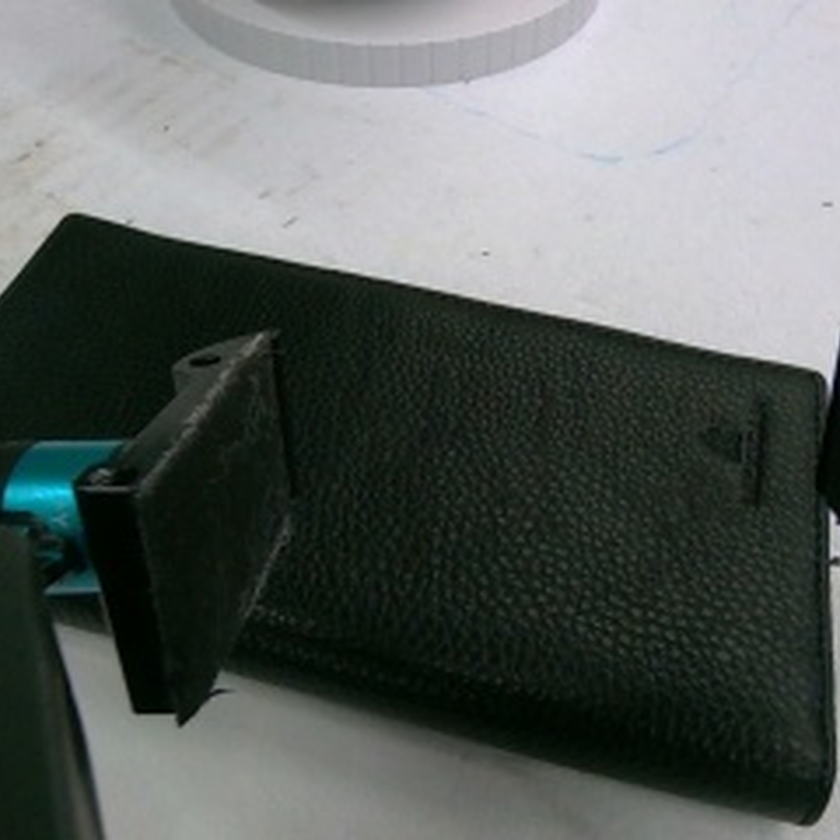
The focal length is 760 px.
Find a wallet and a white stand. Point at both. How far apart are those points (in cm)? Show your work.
Wallet: at (544, 586), depth ≈ 13.4 cm
White stand: at (344, 43), depth ≈ 24.4 cm
Difference across the image ≈ 16.1 cm
Depth difference = 24.4 - 13.4 = 11.0 cm
Straight-line distance = √(difference across the image² + depth difference²) = √(16.1² + 11.0²) = 19.5 cm
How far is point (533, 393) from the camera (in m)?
0.159
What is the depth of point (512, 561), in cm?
13.6
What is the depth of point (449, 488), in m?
0.145
